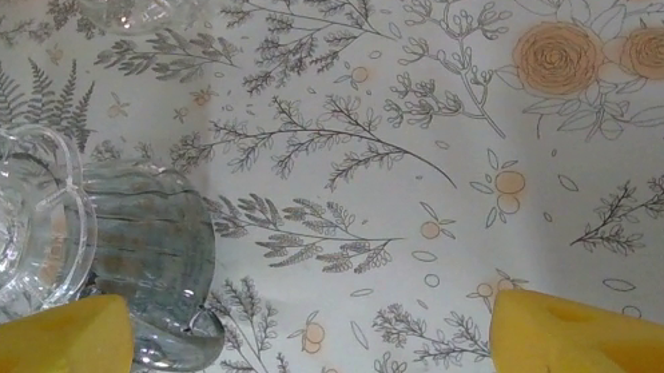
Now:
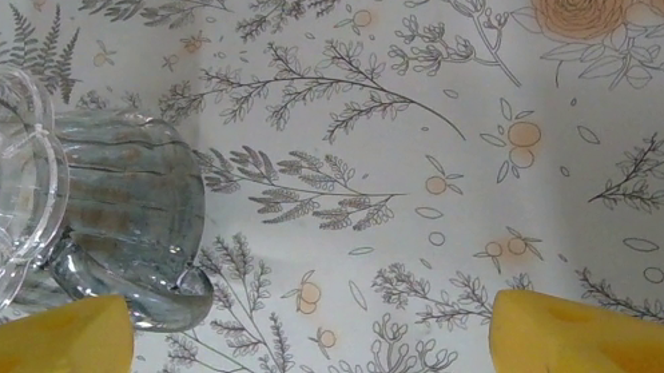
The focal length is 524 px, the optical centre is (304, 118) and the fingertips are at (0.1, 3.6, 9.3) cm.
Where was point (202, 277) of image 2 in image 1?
[213, 318]
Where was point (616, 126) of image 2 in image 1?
[593, 174]
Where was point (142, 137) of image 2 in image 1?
[157, 186]
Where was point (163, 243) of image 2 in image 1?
[177, 288]
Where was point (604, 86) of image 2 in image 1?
[581, 138]
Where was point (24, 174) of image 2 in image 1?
[54, 225]
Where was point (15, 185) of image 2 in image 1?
[47, 235]
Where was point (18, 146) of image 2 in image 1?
[49, 200]
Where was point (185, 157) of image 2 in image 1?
[196, 204]
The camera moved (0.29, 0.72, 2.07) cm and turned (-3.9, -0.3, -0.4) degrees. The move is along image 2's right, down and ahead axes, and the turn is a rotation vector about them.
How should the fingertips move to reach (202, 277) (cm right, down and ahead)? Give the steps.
In image 1: (213, 318)
Lens distortion: small
Without the rotation = (213, 318) rotated by (3.9, 0.3, 0.4) degrees = (217, 277)
Shift in x = 217 − 202 = 15 px
Pixels from centre = 217 − 304 = -87 px
Depth = (focal length × move right − pixels from centre × move ahead) ÷ shift = (524 × 0.29 − (-87) × 2.07) ÷ 15 = (151.96 − (-180.09)) ÷ 15 = 332.05 ÷ 15 = 22.1 cm
Right of the camera = (x − centre x) × depth ÷ focal length = (202 − 304) × 22.1 ÷ 524 = -4.3 cm
Down from the camera = (y − centre y) × depth ÷ focal length = (277 − 118) × 22.1 ÷ 524 = 6.7 cm
Offset = (right, down, depth) − fingertips = (-4.3, 6.7, 22.1) − (0.1, 3.6, 9.3) = (-4.4, 3.1, 12.8) cm
Is that point where the fingertips would close? no
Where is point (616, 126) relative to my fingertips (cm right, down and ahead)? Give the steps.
In image 1: (593, 174)
Lens distortion: small
Without the rotation = (593, 174) rotated by (3.9, 0.3, 0.4) degrees = (595, 140)
Shift in x = 595 − 616 = -21 px
Pixels from centre = 595 − 304 = 291 px
Depth = (focal length × move right − pixels from centre × move ahead) ÷ shift = (524 × 0.29 − 291 × 2.07) ÷ (-21) = (151.96 − 602.37) ÷ (-21) = -450.41 ÷ (-21) = 21.4 cm
Right of the camera ≈ 12.9 cm
Down from the camera ≈ 0.3 cm
Offset = (right, down, depth) − fingertips = (12.9, 0.3, 21.4) − (0.1, 3.6, 9.3) = (12.8, -3.3, 12.1) cm
Is that point where the fingertips would close? no
